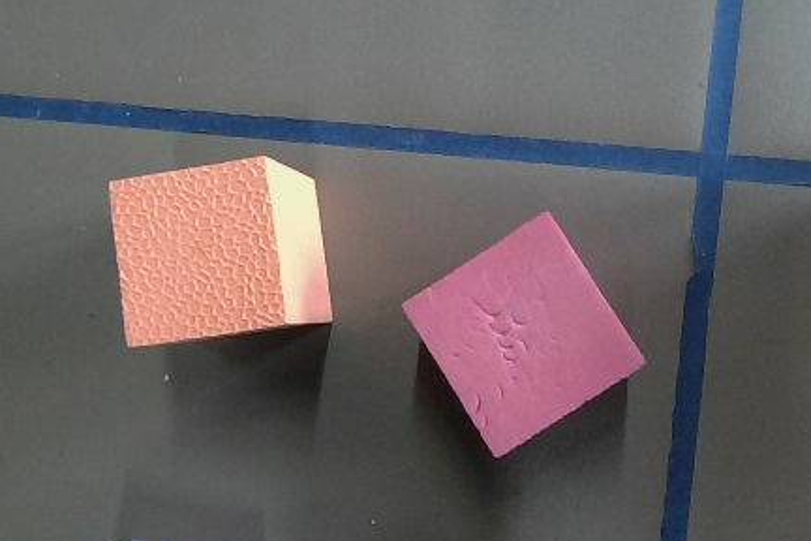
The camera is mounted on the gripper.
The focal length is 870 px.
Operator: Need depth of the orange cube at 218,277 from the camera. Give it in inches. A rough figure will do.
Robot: 12 inches
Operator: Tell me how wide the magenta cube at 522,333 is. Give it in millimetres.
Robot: 59 millimetres
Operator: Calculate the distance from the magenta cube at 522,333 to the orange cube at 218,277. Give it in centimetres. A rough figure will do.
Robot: 11 centimetres
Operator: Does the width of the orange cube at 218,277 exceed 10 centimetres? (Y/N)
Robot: N
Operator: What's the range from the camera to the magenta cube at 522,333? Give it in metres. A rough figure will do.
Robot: 0.29 metres
